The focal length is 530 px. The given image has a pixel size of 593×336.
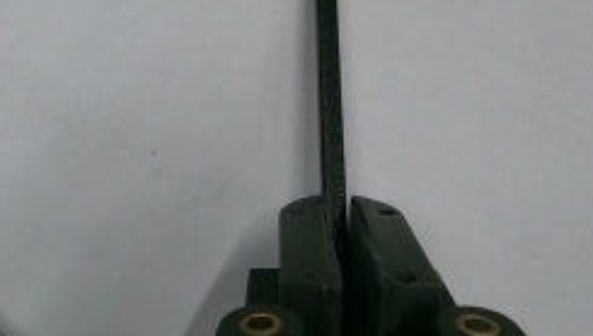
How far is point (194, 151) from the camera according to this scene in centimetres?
12.3

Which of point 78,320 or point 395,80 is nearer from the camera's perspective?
point 78,320

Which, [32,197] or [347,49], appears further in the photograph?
[347,49]

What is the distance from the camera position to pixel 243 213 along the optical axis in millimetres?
117

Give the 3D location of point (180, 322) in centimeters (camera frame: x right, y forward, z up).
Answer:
(-2.4, 10.5, -3.2)

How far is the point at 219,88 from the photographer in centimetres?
13.2

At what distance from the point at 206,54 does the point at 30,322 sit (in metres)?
0.075

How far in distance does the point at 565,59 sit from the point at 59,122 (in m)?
0.130

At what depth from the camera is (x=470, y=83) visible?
5.40 inches

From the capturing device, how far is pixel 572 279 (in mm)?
115

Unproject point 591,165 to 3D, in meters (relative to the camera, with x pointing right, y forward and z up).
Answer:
(0.072, 0.129, 0.000)

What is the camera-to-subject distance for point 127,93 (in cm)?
12.9

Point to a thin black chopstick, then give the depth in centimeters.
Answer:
(330, 64), 13.3 centimeters

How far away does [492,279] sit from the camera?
0.374 feet

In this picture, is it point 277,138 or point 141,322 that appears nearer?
point 141,322

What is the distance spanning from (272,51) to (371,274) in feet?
0.248

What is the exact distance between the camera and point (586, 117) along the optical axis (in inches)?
5.31

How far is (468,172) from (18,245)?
0.337 feet
